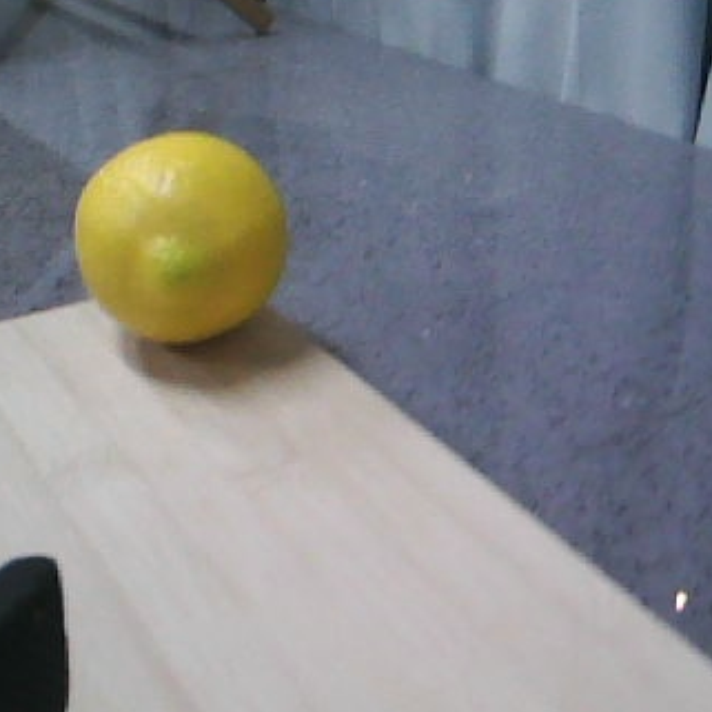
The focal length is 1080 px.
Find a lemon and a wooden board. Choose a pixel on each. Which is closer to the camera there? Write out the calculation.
Lemon: at (178, 229), depth ≈ 30.9 cm
Wooden board: at (336, 644), depth ≈ 23.7 cm
Comparison: 23.7 < 30.9
Closer to the camera: wooden board
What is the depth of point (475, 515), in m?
0.278
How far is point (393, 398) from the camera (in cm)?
36.2
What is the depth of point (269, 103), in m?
0.684
